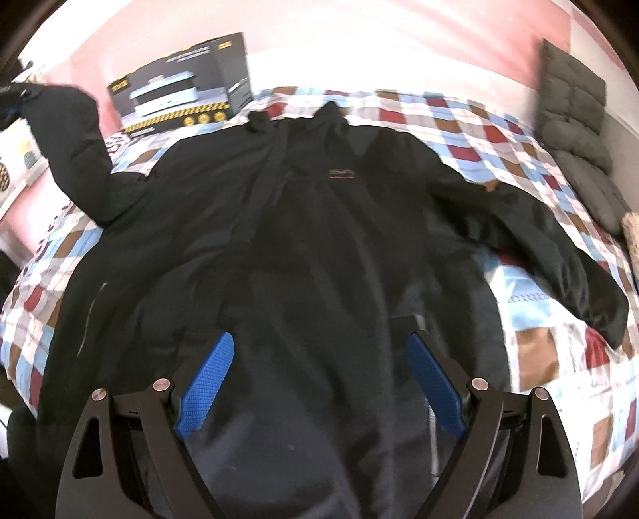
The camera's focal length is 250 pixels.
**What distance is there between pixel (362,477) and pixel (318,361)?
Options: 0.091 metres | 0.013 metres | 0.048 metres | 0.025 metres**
0.091 metres

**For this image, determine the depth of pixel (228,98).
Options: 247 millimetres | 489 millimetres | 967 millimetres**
489 millimetres

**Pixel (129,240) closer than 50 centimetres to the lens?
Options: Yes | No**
Yes

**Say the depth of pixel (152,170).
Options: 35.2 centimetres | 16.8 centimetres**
35.2 centimetres

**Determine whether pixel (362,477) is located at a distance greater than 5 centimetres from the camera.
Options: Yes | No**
Yes

